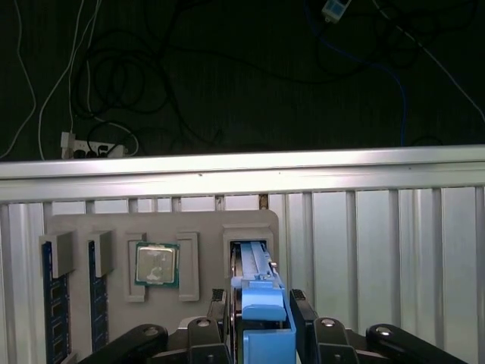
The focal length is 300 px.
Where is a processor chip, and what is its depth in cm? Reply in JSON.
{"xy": [157, 269], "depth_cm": 25.4}
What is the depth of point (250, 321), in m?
0.13
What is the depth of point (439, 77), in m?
1.09
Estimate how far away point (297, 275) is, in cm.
27.4
